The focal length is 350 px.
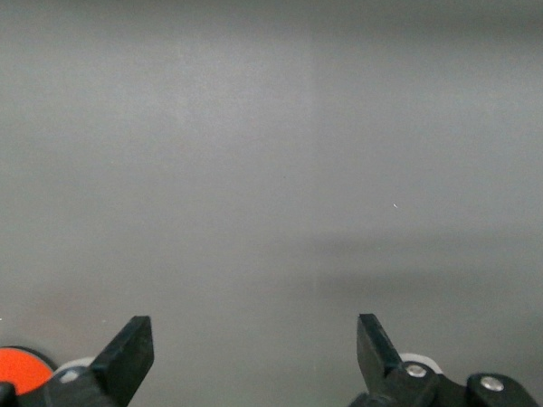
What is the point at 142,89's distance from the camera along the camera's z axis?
0.566 m

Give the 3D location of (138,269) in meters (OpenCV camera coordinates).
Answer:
(-0.230, 0.116, 0.611)

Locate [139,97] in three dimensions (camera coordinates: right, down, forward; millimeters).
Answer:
(-212, -171, 567)

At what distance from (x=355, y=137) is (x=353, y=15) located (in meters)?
0.188

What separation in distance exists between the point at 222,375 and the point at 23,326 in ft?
1.202

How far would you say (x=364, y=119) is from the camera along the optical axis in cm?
56.5

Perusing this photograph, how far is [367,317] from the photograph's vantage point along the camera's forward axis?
0.459 feet

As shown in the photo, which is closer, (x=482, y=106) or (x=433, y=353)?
(x=482, y=106)

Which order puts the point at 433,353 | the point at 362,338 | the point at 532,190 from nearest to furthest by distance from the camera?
the point at 362,338
the point at 532,190
the point at 433,353

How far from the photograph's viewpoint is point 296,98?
56.2 cm

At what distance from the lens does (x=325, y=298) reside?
2.005ft

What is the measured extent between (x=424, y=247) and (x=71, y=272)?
615mm

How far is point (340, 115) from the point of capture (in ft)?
1.853

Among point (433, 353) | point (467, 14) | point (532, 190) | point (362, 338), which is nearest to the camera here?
point (362, 338)

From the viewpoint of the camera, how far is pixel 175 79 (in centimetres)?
56.2

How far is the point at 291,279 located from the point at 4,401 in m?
0.529

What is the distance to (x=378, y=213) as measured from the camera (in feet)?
1.927

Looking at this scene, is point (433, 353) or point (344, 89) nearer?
point (344, 89)

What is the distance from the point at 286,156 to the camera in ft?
1.892

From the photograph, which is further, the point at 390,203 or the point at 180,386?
the point at 180,386

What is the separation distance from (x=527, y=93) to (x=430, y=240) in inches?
11.05

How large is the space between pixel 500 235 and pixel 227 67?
1.762 ft

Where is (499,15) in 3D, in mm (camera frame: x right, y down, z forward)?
(354, -292, 536)
